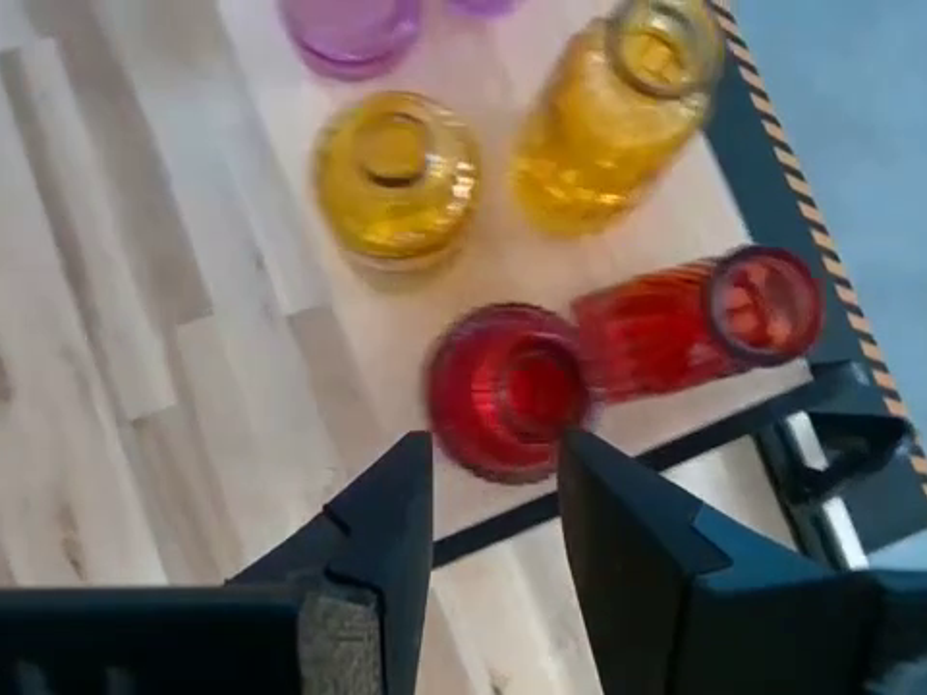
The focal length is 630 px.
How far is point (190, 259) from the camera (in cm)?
43.2
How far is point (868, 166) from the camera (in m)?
1.338
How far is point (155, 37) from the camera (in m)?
0.446
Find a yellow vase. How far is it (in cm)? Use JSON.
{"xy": [620, 112], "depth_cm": 20.5}
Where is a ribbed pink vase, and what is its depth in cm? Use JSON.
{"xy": [354, 35], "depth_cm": 26.7}
